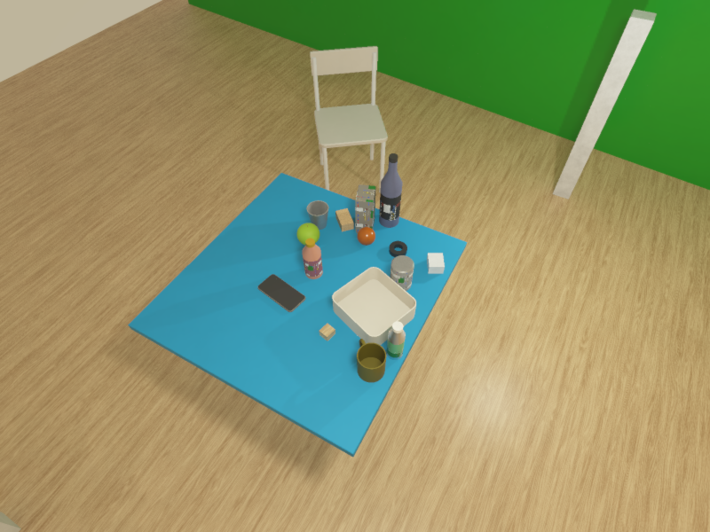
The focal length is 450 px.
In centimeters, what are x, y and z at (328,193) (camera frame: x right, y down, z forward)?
(-10.6, -29.2, 182.9)

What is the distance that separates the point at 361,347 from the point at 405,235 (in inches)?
21.51

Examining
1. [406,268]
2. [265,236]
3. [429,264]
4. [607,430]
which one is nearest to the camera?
[406,268]

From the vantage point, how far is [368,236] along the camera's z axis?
160.3 cm

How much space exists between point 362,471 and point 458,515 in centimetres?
44.6

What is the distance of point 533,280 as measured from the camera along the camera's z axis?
272.4cm

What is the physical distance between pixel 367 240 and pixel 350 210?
213mm

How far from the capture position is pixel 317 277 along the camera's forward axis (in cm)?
155.6

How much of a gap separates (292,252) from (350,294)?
0.283m

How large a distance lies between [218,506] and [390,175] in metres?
1.589

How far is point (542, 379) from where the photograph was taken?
232.7 centimetres

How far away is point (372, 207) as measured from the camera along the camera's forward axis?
1579 millimetres

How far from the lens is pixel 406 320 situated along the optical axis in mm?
1418

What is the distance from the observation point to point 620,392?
7.476ft

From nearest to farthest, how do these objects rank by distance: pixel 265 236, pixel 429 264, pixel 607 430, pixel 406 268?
pixel 406 268 < pixel 429 264 < pixel 265 236 < pixel 607 430

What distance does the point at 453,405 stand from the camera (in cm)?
224.3

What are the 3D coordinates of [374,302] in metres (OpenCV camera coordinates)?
(0.063, 0.121, 1.490)

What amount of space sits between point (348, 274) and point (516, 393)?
125.5 centimetres

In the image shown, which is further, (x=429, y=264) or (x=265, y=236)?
(x=265, y=236)

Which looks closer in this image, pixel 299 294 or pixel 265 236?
pixel 299 294

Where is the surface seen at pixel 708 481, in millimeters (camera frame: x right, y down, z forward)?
(1571, 960, 2014)

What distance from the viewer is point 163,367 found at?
2.386 metres
